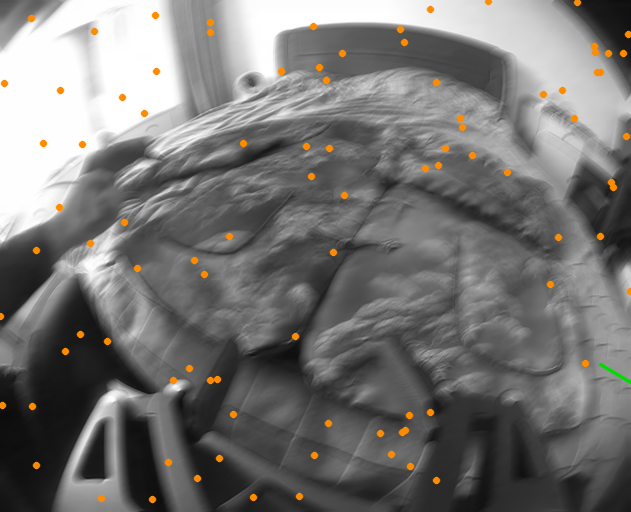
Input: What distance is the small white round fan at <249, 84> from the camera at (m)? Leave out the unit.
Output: 1.673
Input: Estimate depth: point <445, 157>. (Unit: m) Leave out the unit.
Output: 0.354
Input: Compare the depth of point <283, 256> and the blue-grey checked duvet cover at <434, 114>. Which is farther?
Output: blue-grey checked duvet cover at <434, 114>
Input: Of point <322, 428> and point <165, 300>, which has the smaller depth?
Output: point <322, 428>
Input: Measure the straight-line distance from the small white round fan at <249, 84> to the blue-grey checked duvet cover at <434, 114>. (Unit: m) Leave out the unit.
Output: 1.746
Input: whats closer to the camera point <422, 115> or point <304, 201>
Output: point <304, 201>
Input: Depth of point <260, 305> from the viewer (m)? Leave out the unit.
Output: 0.190
